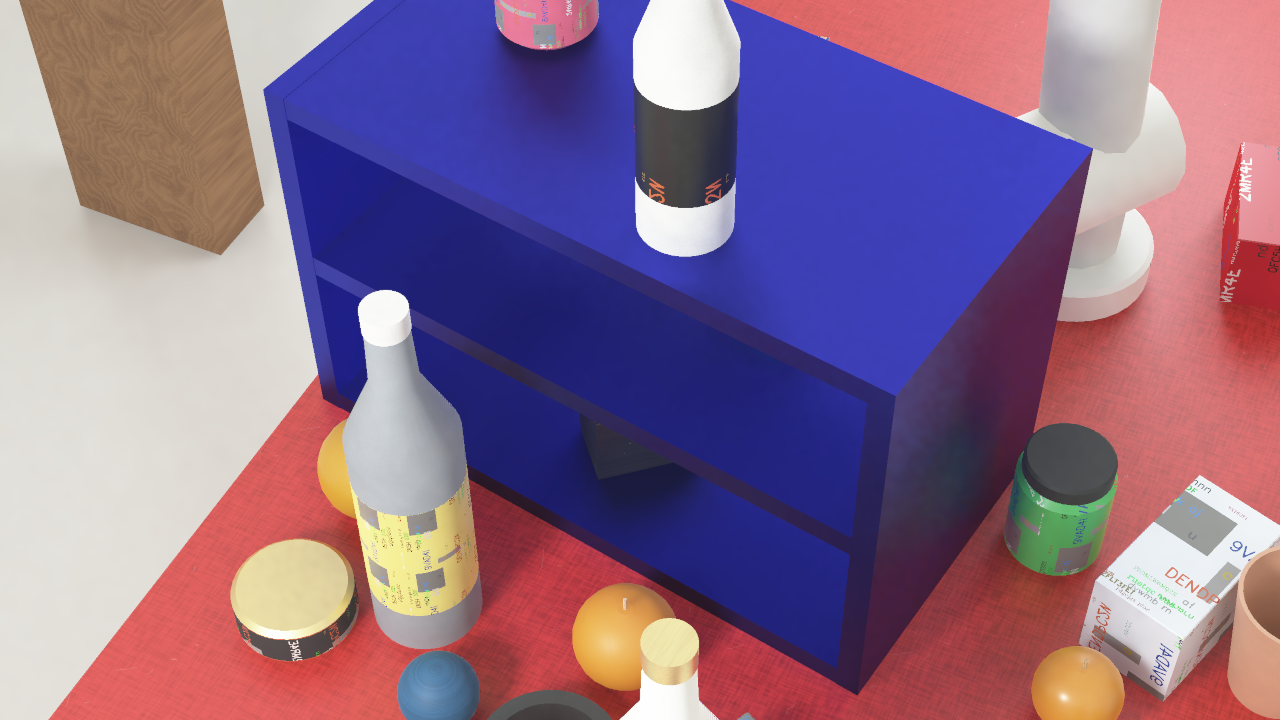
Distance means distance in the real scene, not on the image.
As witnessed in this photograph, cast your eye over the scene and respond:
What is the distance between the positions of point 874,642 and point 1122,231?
45.8 centimetres

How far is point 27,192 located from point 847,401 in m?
1.661

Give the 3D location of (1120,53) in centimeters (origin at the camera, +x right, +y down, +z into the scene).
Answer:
(34.2, -21.8, 142.6)

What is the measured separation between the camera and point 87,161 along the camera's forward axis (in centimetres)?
255.6

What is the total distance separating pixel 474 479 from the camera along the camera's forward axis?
1.479 meters

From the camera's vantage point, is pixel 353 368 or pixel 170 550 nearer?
pixel 353 368

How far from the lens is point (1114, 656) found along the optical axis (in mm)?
1358

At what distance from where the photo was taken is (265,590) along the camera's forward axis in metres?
1.375

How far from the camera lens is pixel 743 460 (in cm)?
128.4

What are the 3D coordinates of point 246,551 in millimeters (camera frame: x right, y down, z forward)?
(-283, 138, 1441)

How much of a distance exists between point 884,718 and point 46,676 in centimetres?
114.0

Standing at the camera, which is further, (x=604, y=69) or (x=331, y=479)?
(x=331, y=479)

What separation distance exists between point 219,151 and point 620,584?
1.311 metres

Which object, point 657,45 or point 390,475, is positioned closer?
point 657,45

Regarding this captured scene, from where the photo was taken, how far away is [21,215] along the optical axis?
2.629 meters

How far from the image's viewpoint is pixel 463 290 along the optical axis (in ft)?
4.552

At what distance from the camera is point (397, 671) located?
1.371m
